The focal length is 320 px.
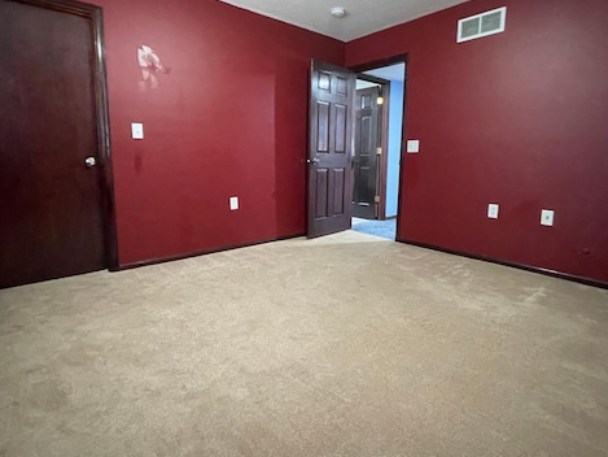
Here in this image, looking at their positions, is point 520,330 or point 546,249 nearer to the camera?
point 520,330

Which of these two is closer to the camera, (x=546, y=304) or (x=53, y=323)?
(x=53, y=323)

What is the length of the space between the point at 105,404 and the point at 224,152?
228 centimetres

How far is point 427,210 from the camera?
334cm

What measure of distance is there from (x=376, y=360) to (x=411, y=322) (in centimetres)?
44

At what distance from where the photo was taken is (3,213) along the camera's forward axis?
218cm

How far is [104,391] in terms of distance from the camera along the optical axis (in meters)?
1.34

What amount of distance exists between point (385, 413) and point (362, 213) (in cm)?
411

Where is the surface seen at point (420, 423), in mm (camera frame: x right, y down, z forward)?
(415, 684, 1223)

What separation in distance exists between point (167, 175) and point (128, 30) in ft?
3.89

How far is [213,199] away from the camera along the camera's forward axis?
307 centimetres

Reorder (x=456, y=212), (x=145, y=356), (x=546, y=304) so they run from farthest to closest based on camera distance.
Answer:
(x=456, y=212)
(x=546, y=304)
(x=145, y=356)

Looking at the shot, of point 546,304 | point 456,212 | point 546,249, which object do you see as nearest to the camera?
point 546,304

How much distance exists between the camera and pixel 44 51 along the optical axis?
6.94ft

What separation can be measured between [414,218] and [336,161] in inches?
44.0

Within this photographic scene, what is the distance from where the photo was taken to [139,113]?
2508 millimetres

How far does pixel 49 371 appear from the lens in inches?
57.0

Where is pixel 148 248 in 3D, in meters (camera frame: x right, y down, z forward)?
(-1.35, 0.15, 2.77)

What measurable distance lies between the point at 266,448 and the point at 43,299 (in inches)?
74.8

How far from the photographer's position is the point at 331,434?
1.17 meters

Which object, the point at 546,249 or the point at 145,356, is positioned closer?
the point at 145,356

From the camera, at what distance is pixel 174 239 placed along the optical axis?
2.89 meters

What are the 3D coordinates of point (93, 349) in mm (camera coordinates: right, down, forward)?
(-1028, 578, 1604)
